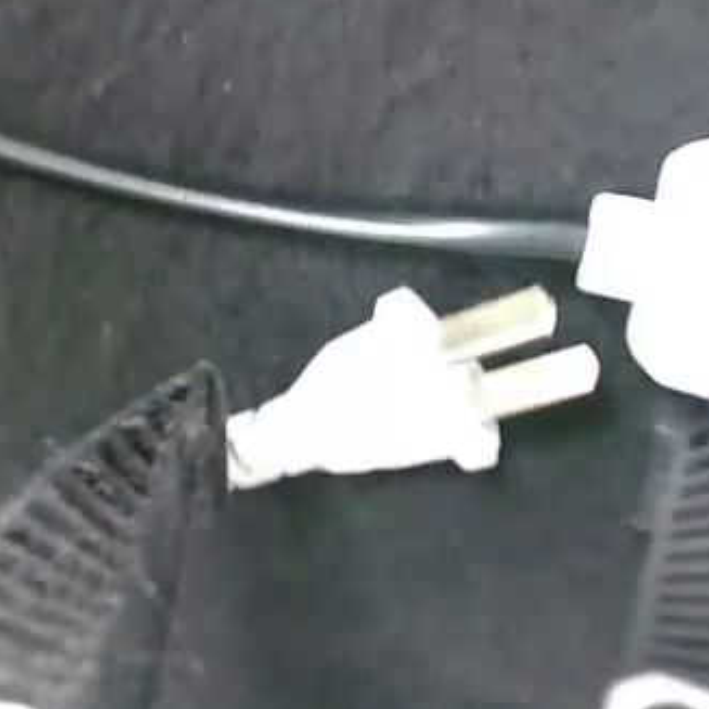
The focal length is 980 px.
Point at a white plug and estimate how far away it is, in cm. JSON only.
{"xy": [397, 395], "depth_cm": 11.9}
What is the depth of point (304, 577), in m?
0.14
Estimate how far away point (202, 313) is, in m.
0.13
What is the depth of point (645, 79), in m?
0.12
